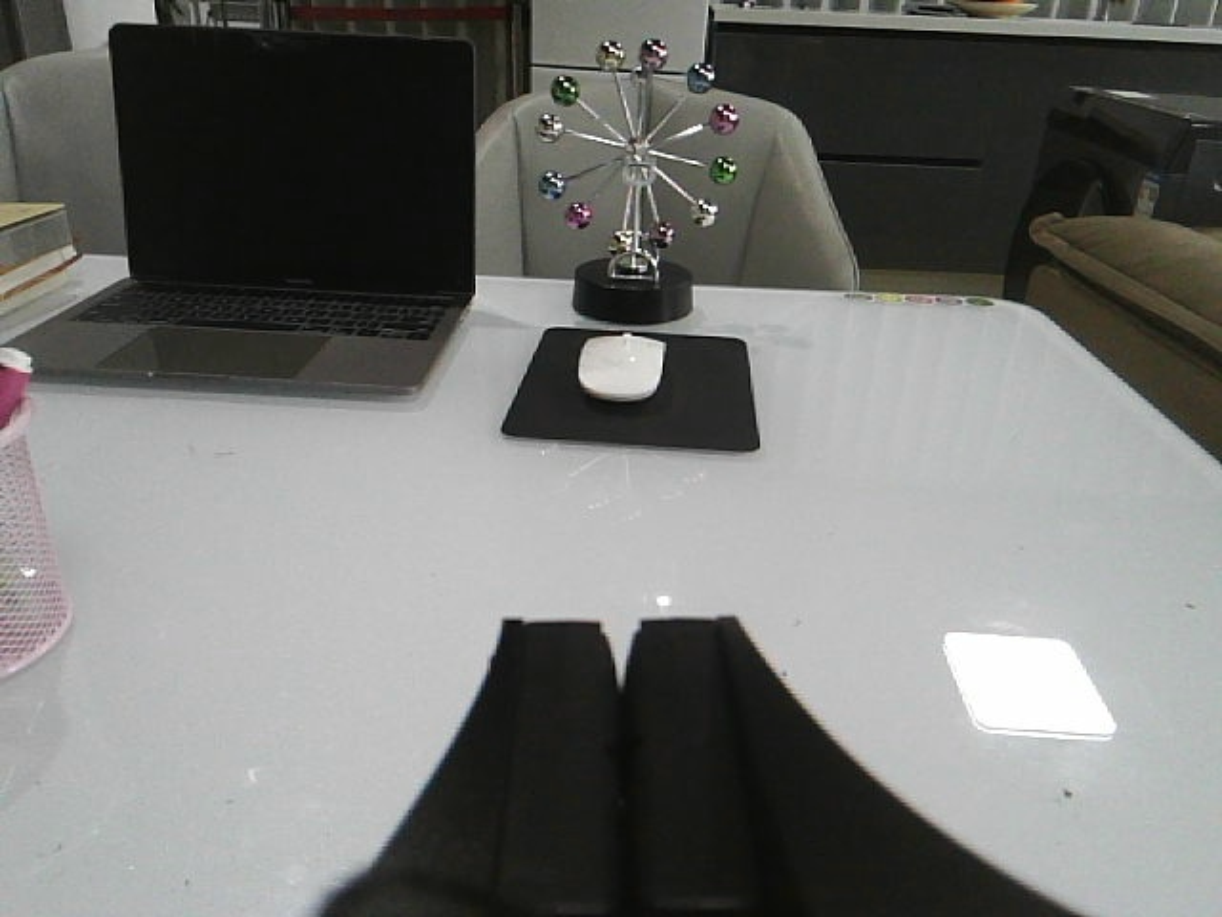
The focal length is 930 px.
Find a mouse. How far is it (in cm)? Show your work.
Location: (621, 369)
Opposite edges: (578, 362), (662, 372)
Size in pixels = √((662 − 578)² + (372 − 362)²) = 85 px
Real size ≈ 5.7 cm
Depth = focal length × real size / size in pixels = 930 × 5.7 / 85 = 62.4 cm
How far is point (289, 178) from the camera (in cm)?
78.1
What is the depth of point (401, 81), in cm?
75.6
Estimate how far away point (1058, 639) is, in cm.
41.0
